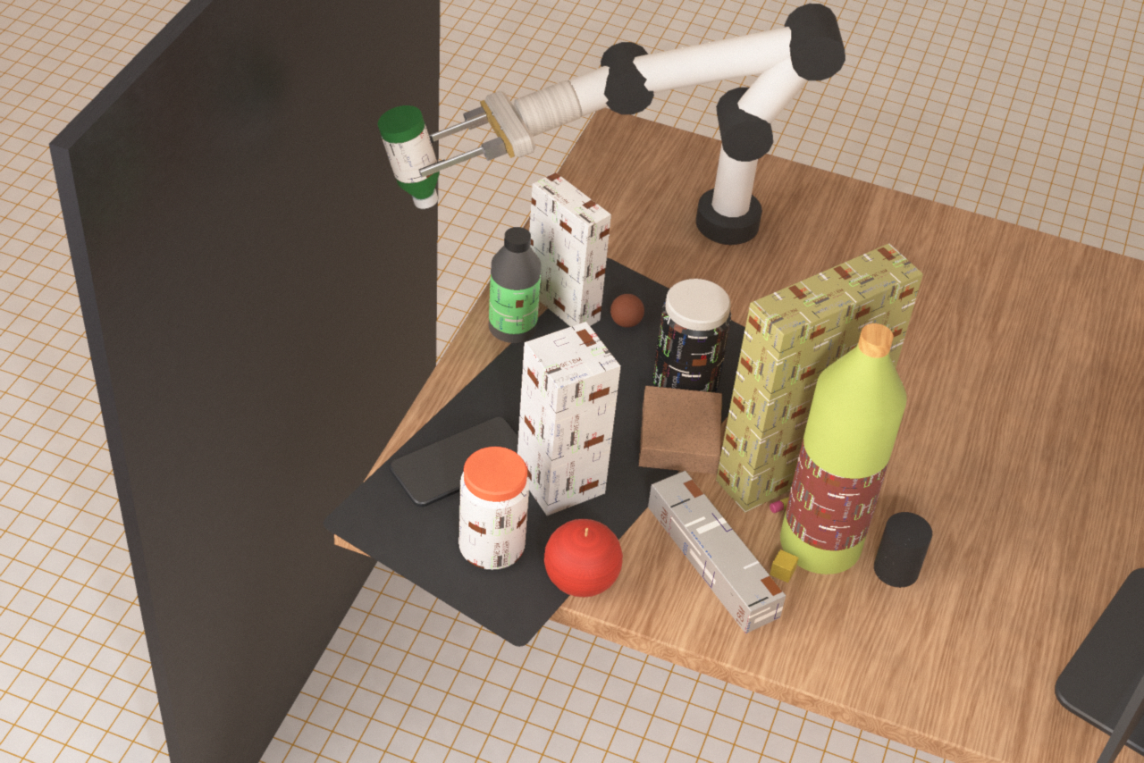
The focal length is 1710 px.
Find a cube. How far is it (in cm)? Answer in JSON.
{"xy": [784, 565], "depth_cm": 177.5}
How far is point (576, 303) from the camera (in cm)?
199.6
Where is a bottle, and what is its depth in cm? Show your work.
Position in the image: (845, 456)
Edge pixels: (804, 437), (890, 459)
Size in pixels = √((890 - 804)² + (459 - 437)²) = 89 px
Real size ≈ 8.6 cm
Depth = focal length · real size / size in pixels = 1710 · 8.6 / 89 = 165.2 cm
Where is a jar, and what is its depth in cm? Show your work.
Position in the image: (693, 337)
Edge pixels: (685, 389), (701, 280)
Size in pixels = √((701 - 685)² + (389 - 280)²) = 110 px
Real size ≈ 12.4 cm
Depth = focal length · real size / size in pixels = 1710 · 12.4 / 110 = 192.8 cm
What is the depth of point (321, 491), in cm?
247.8
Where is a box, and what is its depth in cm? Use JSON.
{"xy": [569, 249], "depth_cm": 195.3}
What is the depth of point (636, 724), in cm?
267.4
